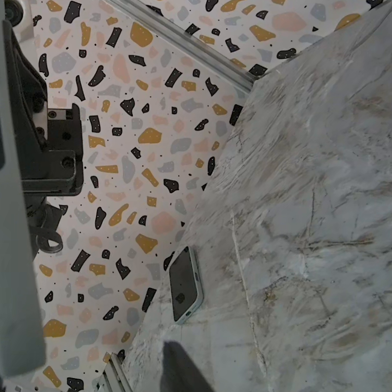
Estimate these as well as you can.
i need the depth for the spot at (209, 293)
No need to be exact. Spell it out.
sixty centimetres

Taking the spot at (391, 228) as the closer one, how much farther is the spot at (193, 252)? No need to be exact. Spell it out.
thirty-one centimetres

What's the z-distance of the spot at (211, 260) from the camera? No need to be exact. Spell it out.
sixty-four centimetres

